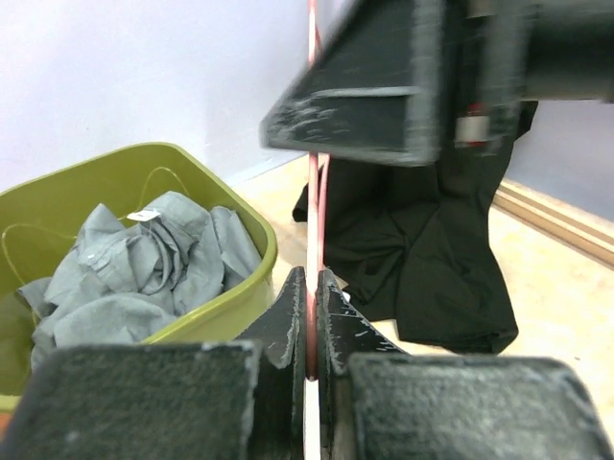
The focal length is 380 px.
In the real scene, pixel [177, 63] and pixel [291, 245] are separated by 36.7 cm, point to point.
Looking through the camera, pixel [152, 72] is about 61.7 cm away.
Pixel [126, 194] is at a depth of 59.9 cm.
Pixel [210, 99] and pixel [93, 363] sit about 73.4 cm from each other.
Depth-wise, of pixel [193, 298] and pixel [210, 99], the nearer is pixel [193, 298].
The photo places pixel [177, 63] at a depth of 63.4 cm.
Of pixel [93, 363] and pixel [291, 245], the one farther from the camera is pixel [291, 245].
The 3D distance between pixel [126, 194] and pixel [193, 298] comes to 25.4 cm.
